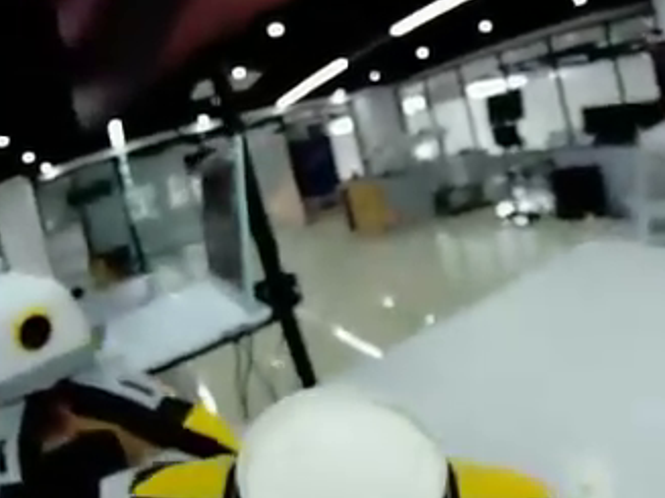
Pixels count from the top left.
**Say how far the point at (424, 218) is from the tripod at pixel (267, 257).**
4.77 m

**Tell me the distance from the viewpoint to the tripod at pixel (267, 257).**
0.75 m

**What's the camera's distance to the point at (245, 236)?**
0.57 m

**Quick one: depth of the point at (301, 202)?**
5.70 m

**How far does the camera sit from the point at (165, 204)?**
5.24 m

